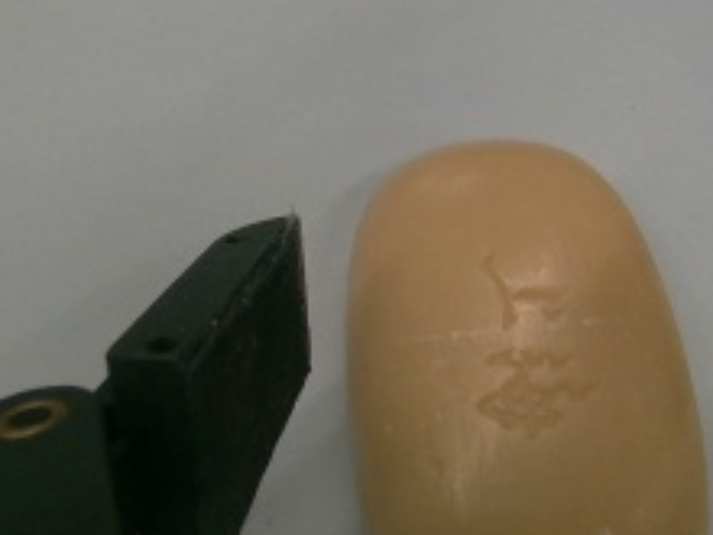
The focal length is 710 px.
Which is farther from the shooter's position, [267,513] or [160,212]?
[160,212]

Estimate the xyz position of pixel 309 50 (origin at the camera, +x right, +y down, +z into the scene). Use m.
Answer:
(-0.011, -0.053, 0.173)

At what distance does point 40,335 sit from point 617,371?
0.108 m

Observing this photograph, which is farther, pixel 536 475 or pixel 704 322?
pixel 704 322

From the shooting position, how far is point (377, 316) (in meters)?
0.120

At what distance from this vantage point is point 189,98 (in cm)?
16.9

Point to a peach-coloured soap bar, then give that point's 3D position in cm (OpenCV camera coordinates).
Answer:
(526,371), at (2.7, 1.6, 10.9)

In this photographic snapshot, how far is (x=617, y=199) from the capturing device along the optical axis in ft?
0.417

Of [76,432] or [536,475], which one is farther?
[536,475]

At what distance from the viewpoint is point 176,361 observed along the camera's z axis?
7.0cm

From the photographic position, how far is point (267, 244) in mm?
92

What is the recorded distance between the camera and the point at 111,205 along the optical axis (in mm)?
158

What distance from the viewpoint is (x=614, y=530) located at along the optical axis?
9.9 centimetres

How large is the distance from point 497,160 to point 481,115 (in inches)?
1.35

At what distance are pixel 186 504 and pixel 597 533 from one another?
59 millimetres

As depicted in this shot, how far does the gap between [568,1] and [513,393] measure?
115 mm

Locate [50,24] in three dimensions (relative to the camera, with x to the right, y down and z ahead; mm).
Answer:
(-74, -60, 182)

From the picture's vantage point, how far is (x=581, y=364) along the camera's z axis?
10.8 centimetres
